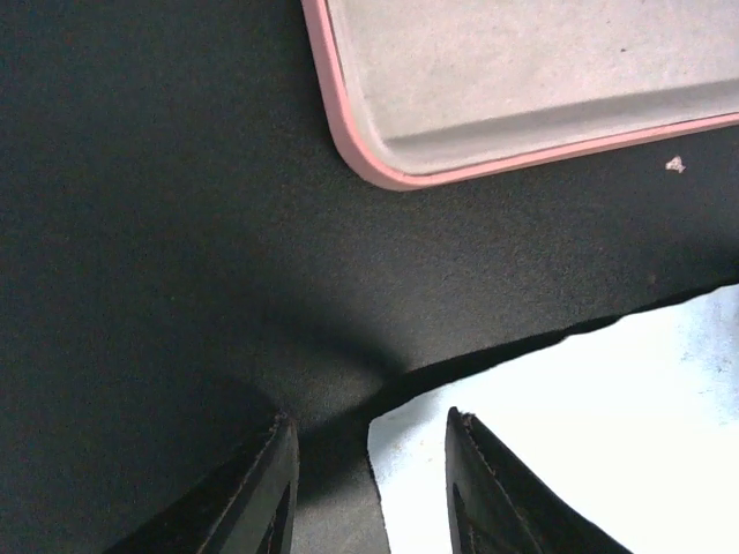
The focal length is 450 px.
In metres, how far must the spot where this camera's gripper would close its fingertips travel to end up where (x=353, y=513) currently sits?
0.023

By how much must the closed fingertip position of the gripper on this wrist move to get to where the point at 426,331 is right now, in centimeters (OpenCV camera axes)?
(1.2, -2.1, 1.0)

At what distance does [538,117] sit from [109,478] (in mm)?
121

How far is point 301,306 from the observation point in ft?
0.316

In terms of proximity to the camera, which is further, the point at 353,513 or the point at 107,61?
the point at 353,513

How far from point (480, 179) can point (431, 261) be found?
2.3 centimetres

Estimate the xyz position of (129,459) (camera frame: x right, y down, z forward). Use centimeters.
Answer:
(-4.8, 3.6, 8.9)

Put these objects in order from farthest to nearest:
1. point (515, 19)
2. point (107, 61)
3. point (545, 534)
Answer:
point (515, 19)
point (107, 61)
point (545, 534)

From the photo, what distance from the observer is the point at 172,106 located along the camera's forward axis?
85 millimetres

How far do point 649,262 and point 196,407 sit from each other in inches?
4.73

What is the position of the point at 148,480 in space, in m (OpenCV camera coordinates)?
(-0.045, 0.040, 0.091)

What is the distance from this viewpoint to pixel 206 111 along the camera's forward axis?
0.087 metres

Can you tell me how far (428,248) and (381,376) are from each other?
1.22 inches

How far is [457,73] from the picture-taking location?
99 mm

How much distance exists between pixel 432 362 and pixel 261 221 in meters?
0.051

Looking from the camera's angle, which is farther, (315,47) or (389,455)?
(389,455)

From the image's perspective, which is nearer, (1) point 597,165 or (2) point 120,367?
(2) point 120,367

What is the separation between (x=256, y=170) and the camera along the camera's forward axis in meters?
0.091

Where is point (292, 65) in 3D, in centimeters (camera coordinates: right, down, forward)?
(-1.6, -4.3, 9.1)

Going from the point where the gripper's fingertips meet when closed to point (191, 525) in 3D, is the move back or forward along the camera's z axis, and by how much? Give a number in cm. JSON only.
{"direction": "back", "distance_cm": 4.3}

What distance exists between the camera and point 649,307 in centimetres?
12.5

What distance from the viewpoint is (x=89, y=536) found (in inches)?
3.48

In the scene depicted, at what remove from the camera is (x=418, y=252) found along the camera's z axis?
103mm

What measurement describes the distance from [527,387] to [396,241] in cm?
5.1

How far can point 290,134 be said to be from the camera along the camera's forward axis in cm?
9.2

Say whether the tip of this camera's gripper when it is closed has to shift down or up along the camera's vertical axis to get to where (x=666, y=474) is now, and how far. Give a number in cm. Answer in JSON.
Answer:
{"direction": "down", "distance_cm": 2.5}

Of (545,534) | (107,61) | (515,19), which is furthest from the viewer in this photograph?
(515,19)
